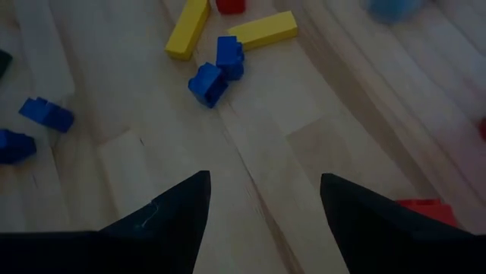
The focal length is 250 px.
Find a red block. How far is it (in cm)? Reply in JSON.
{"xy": [437, 210], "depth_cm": 18.3}
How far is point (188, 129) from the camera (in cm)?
25.7
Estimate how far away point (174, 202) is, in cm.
7.4
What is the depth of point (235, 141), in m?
0.247
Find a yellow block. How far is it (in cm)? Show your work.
Position in the image: (263, 31)
Opposite edges: (259, 20), (267, 44)
Size in the image = sqrt((267 - 259)**2 + (44 - 20)**2) = 25 px
True size ~ 2.7 cm
Distance = focal length * true size / size in the image = 250 * 2.7 / 25 = 27.0 cm
